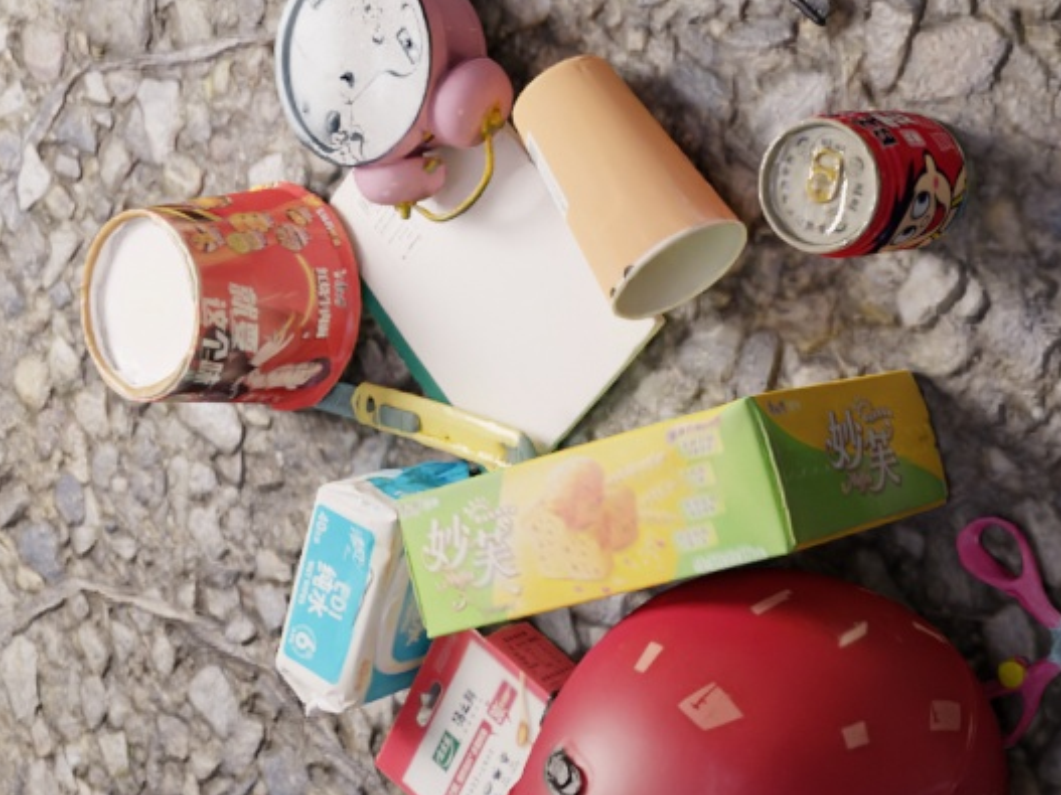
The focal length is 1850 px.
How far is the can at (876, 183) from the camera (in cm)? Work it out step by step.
Endpoints: (758, 183), (968, 183)
Physical size ≈ 9.6 cm
Apparent size = 968 − 758 = 210 px
Distance from the camera = focal length × physical size / apparent size = 1850 × 9.6 / 210 = 84.6 cm
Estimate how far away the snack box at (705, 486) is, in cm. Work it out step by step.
Endpoints: (407, 562), (935, 430)
Physical size ≈ 25.6 cm
Apparent size = √((935 − 407)² + (562 − 430)²) = 544 px
Distance from the camera = focal length × physical size / apparent size = 1850 × 25.6 / 544 = 87.1 cm
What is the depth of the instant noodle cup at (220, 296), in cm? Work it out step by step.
Endpoints: (79, 296), (361, 296)
Physical size ≈ 16.2 cm
Apparent size = 361 − 79 = 282 px
Distance from the camera = focal length × physical size / apparent size = 1850 × 16.2 / 282 = 106.3 cm
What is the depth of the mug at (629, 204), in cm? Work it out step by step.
Endpoints: (529, 82), (700, 294)
Physical size ≈ 13.8 cm
Apparent size = √((700 − 529)² + (294 − 82)²) = 272 px
Distance from the camera = focal length × physical size / apparent size = 1850 × 13.8 / 272 = 93.9 cm
